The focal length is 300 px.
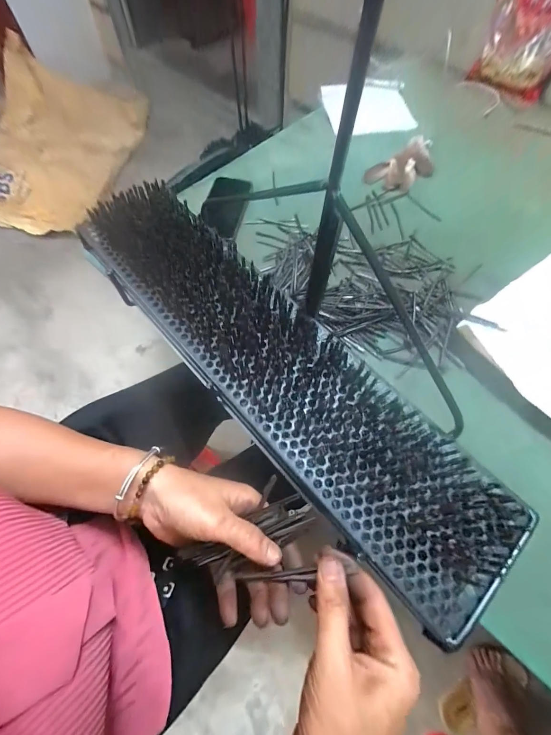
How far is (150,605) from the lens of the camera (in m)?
0.290

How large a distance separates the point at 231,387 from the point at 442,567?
0.247 m

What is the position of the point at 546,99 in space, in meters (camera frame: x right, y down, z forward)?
(0.664, -0.657, 0.747)

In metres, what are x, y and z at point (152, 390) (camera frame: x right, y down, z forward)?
(-0.210, 0.040, 0.508)

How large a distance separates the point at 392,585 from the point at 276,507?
0.117 metres

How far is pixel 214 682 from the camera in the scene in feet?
2.455

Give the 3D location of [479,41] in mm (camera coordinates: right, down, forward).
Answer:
(545, -870, 811)

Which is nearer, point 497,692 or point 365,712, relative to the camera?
point 365,712

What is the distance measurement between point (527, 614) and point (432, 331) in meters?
0.349

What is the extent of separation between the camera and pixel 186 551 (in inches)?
9.71

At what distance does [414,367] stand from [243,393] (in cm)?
26.4

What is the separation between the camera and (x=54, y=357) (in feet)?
3.827

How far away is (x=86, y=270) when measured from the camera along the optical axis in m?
1.460

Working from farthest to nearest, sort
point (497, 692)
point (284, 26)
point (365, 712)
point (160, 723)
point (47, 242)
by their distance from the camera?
point (47, 242) > point (284, 26) > point (497, 692) > point (160, 723) > point (365, 712)

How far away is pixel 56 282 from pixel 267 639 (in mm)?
1763

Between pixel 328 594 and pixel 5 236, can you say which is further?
pixel 5 236

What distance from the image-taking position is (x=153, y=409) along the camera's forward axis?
51.7cm

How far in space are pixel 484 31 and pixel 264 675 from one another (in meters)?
1.747

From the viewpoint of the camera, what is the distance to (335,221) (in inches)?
10.22

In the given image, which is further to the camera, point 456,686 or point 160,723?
point 456,686

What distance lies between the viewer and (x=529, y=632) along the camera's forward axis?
317 millimetres

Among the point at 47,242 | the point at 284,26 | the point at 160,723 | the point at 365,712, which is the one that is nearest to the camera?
the point at 365,712

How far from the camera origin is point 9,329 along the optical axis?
49.47 inches
